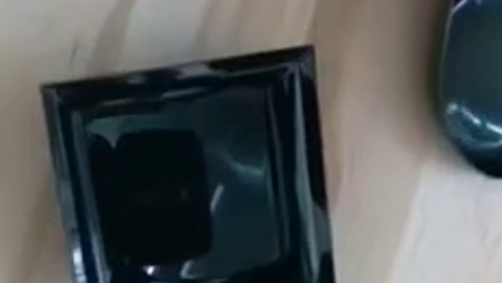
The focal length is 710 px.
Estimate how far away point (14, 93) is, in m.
0.159
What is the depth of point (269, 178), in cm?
16.4
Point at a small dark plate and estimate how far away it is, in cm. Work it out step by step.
Position in the image: (187, 143)
Endpoints: (64, 220), (323, 180)
Apparent span = √((323 - 64)² + (220 - 180)²) = 262 px
Real span ≈ 6.0 cm
Distance from the camera = focal length × real span / apparent span = 710 × 6.0 / 262 = 16.3 cm
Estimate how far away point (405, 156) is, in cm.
18.6
